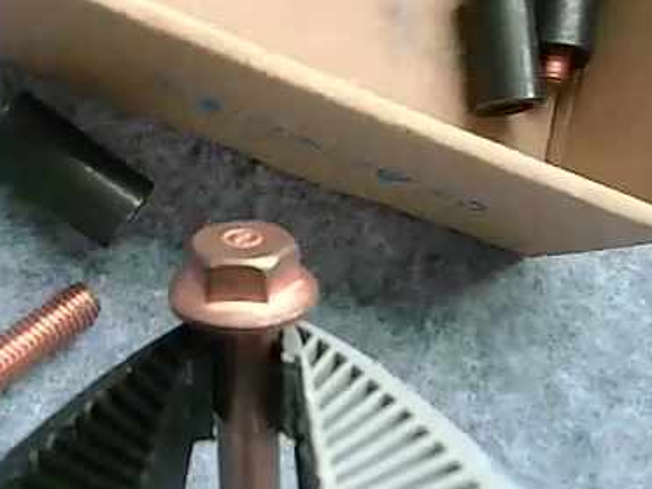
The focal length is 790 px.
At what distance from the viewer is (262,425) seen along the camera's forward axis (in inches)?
4.58

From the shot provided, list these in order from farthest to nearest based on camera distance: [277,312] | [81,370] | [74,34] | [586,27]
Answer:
[586,27] > [81,370] > [74,34] > [277,312]

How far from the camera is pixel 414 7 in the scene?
0.708ft

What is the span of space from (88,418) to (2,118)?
0.267 ft

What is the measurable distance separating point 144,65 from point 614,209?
0.101 m

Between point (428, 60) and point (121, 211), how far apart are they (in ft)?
0.323

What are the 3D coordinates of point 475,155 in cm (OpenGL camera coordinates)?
(2.9, 1.8, -15.7)

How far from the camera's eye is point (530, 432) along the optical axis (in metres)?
0.220

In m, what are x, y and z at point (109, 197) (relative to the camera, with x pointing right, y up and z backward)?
(-0.045, 0.010, -0.162)

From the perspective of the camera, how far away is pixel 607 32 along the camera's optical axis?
22.6 centimetres

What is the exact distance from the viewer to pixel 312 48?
0.660 feet

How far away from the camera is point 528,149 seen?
229mm

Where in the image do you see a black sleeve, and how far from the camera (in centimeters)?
[60, 169], 16.0 centimeters

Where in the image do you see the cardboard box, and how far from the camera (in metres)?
(319, 137), 0.165 metres

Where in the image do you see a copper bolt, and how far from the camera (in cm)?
[244,281], 10.6 cm

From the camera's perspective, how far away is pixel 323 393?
0.347ft

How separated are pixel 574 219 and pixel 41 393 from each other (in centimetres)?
12.3

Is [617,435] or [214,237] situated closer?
[214,237]

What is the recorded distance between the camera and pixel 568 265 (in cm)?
23.2

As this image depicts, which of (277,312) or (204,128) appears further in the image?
(204,128)
